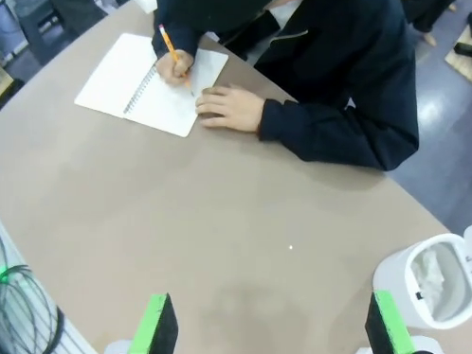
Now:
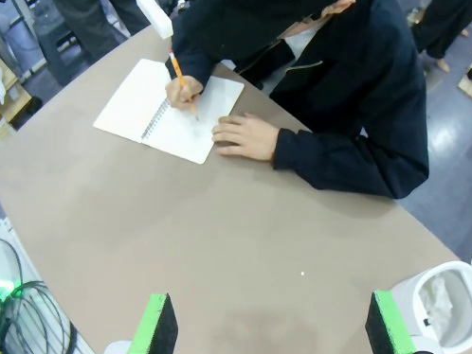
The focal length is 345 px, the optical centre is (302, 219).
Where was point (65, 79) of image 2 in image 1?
[47, 59]
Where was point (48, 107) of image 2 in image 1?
[29, 87]
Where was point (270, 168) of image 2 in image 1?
[256, 140]
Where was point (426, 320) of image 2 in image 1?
[418, 293]
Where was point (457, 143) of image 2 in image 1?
[443, 117]
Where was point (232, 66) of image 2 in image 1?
[216, 38]
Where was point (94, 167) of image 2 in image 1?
[76, 145]
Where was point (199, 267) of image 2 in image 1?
[185, 243]
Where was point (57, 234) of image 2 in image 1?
[40, 216]
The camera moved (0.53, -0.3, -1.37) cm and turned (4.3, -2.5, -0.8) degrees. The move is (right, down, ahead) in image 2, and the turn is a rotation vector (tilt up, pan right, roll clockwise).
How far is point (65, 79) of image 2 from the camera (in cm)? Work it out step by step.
Match in image 1: (47, 59)
Lens distortion: too large to triangulate
Estimated depth ≈ 159.9 cm
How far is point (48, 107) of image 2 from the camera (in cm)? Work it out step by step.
Match in image 1: (29, 87)
Lens distortion: too large to triangulate
Estimated depth ≈ 63.9 cm
